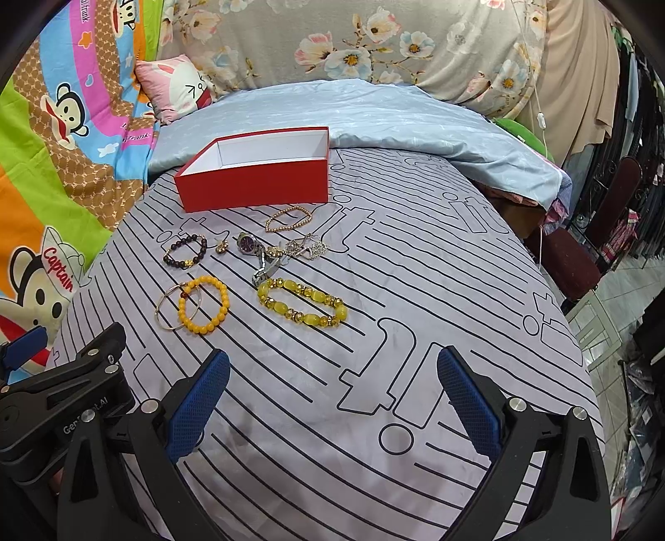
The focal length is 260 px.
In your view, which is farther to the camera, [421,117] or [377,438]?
[421,117]

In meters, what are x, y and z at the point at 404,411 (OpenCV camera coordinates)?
(0.054, 0.100, 0.173)

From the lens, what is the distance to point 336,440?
16.0 cm

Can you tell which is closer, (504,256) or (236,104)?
(504,256)

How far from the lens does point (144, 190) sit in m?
0.451

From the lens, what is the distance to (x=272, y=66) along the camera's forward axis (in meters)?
0.882

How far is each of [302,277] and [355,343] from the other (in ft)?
0.302

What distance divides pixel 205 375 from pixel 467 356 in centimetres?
20.6

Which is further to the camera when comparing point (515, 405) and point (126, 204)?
point (126, 204)

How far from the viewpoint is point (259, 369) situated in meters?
0.197

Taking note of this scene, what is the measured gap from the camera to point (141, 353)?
0.198 meters

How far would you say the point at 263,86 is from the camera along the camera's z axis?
96.4 centimetres

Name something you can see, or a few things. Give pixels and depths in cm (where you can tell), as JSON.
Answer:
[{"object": "gold bead bracelet", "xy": [288, 219]}, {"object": "yellow crystal bracelet", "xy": [301, 302]}, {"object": "watch", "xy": [258, 254], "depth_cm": 28.7}, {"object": "tiled floor", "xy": [614, 300]}, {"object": "open red box", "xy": [253, 187], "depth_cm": 32.7}, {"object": "orange bead bracelet", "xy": [204, 304]}]

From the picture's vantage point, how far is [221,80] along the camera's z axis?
2.910ft

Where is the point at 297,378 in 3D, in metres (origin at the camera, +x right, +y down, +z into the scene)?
(-0.029, 0.078, 0.193)

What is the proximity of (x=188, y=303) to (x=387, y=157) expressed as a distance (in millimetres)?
445

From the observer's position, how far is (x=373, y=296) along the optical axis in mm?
248

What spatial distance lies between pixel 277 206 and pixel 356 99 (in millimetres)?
735
